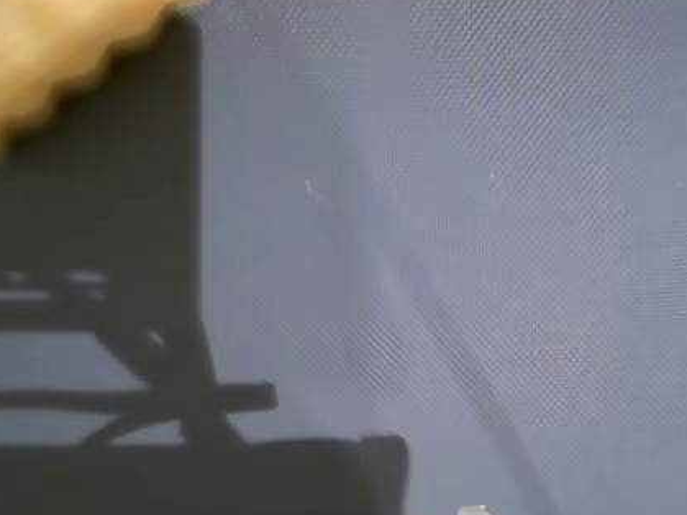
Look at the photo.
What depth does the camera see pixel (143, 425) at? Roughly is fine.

13 centimetres

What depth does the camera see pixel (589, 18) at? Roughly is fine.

12 centimetres

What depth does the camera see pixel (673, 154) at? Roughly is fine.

12 centimetres

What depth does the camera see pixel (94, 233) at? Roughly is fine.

13 centimetres

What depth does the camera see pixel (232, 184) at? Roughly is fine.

13 centimetres

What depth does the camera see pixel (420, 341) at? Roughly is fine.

13 centimetres

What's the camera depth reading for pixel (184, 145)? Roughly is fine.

13 centimetres

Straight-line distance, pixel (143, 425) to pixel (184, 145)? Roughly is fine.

6 centimetres

